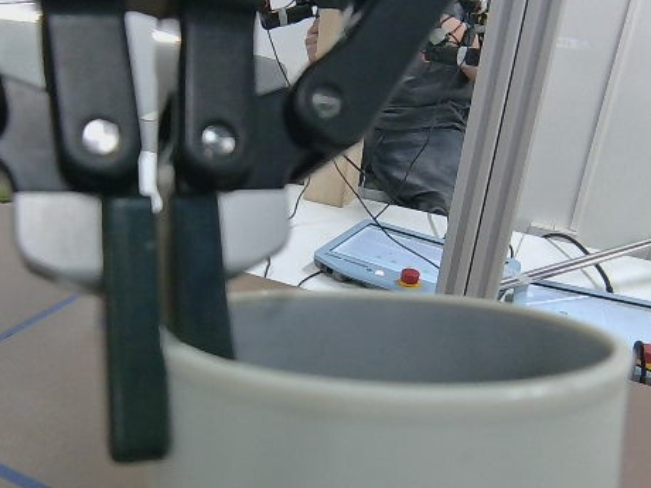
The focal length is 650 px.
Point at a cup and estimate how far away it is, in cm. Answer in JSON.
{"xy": [395, 466], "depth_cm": 9.1}
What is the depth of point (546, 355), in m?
0.15
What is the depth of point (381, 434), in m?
0.09
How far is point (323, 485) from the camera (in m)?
0.09
